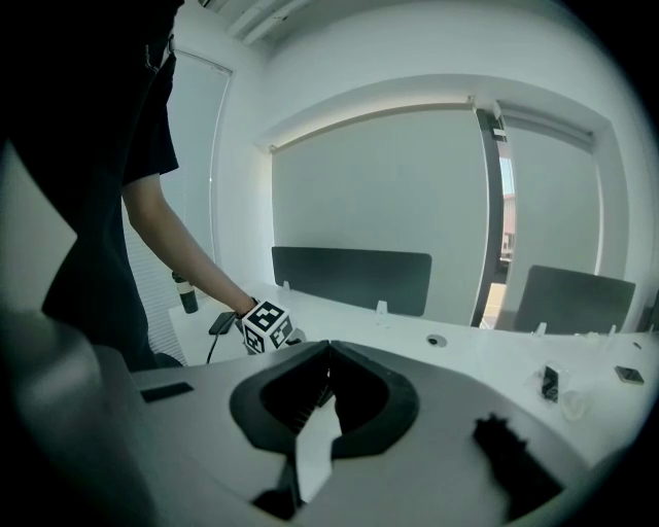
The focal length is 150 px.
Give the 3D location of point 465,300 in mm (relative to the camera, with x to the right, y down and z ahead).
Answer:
(635, 178, 578)

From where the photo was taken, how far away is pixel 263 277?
113.5cm

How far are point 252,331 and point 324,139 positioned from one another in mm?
1000

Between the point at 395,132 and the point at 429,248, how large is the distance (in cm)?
57.9

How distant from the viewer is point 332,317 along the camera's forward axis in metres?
0.596

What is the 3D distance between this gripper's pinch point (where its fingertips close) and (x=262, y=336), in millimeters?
179

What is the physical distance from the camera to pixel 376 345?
0.432m

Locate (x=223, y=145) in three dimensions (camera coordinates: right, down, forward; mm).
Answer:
(-675, -742, 739)

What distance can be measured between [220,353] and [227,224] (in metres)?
0.780

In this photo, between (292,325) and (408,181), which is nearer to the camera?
(292,325)

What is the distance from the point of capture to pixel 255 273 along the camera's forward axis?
108.2cm

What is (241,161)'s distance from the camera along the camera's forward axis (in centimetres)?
86.0

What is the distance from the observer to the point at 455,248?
1.878 ft

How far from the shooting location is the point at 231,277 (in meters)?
0.937

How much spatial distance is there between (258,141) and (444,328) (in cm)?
151.9

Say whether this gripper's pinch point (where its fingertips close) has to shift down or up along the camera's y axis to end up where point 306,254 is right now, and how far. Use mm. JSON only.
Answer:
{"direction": "up", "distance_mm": 88}

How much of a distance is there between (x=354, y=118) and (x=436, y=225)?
0.701m

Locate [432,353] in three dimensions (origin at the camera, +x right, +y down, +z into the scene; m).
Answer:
(0.302, 0.269, 0.368)

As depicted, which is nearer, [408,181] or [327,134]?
[408,181]

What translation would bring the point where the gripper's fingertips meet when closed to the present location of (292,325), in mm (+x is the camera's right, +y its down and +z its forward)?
(-67, 76, 189)

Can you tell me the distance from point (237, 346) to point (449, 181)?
1029mm

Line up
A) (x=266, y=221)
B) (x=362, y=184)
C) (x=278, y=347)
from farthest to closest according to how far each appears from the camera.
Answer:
(x=266, y=221), (x=362, y=184), (x=278, y=347)

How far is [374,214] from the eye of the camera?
28.86 inches

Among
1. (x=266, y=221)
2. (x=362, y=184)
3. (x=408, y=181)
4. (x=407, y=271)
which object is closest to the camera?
(x=407, y=271)

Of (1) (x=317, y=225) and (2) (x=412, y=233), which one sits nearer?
(2) (x=412, y=233)

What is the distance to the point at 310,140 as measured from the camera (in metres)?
0.821

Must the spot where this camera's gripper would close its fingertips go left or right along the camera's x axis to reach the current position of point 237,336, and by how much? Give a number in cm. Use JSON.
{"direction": "left", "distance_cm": 32.1}
